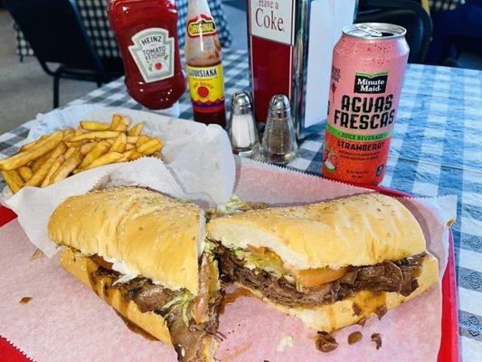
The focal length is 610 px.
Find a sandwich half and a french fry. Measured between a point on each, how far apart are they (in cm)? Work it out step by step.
Sandwich half: at (326, 257), depth ≈ 49.3 cm
French fry: at (95, 135), depth ≈ 62.3 cm
Gap in the image plane ≈ 24.2 cm
Depth gap = 62.3 - 49.3 = 13.0 cm
Total distance = √(gap in the image plane² + depth gap²) = √(24.2² + 13.0²) = 27.5 cm
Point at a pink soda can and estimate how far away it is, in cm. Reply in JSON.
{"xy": [363, 100], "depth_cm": 54.8}
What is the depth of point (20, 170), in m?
0.60
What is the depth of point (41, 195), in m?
0.58
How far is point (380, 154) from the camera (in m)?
0.58
